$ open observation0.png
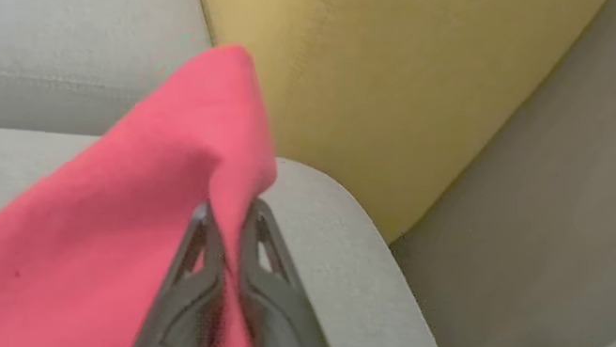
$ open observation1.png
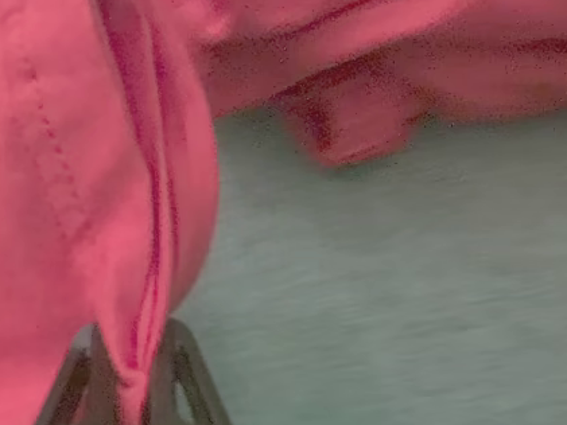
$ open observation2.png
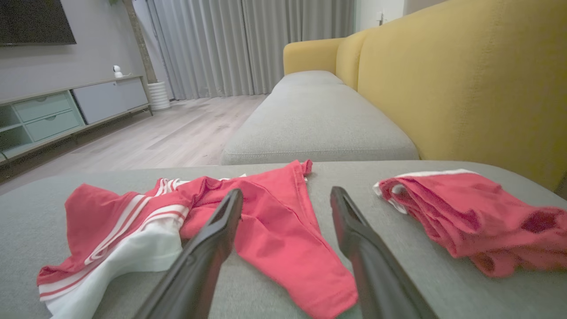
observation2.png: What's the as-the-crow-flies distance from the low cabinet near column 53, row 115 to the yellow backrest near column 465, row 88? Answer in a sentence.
The distance separating the low cabinet near column 53, row 115 and the yellow backrest near column 465, row 88 is roughly 2551 mm.
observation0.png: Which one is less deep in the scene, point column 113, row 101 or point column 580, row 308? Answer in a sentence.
Between point column 113, row 101 and point column 580, row 308, the one closer to the camera is point column 113, row 101.
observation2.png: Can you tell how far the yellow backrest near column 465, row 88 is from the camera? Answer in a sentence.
The z-distance from the camera to the yellow backrest near column 465, row 88 is 439 mm.
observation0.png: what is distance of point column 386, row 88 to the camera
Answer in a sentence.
Point column 386, row 88 appears at a camera distance of 475 mm.
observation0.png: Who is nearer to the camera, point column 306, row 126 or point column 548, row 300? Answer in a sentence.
Between point column 306, row 126 and point column 548, row 300, the lens is nearest to point column 306, row 126.
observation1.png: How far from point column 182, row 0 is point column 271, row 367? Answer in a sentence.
In the real scene, point column 271, row 367 and point column 182, row 0 are separated by 85 mm, point to point.
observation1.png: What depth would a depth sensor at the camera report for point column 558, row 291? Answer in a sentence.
The distance between the camera and point column 558, row 291 comes out to 177 mm.
